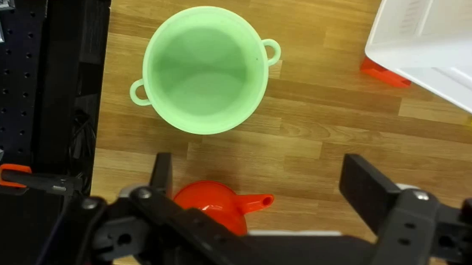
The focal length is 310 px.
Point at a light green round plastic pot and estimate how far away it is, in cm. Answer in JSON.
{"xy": [206, 61], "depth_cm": 42.6}
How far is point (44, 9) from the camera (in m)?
0.39
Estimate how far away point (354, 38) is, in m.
0.44
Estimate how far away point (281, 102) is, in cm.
45.1
